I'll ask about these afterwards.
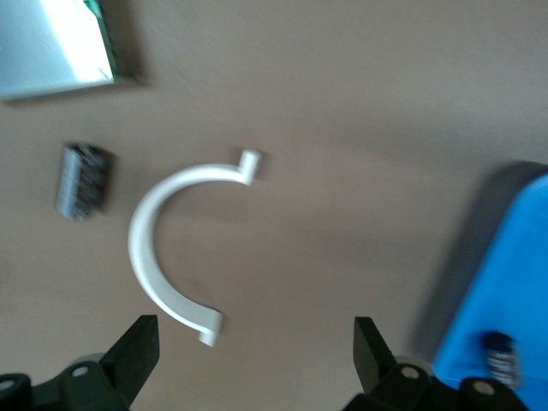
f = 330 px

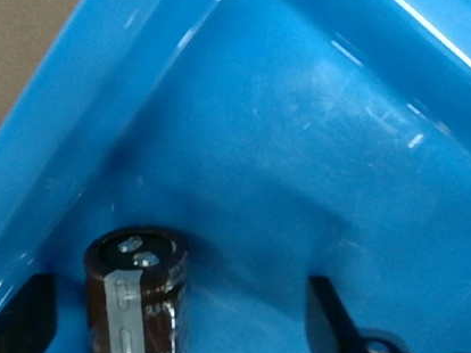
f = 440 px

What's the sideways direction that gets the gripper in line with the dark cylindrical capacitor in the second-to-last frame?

left

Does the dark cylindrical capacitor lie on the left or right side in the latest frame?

left

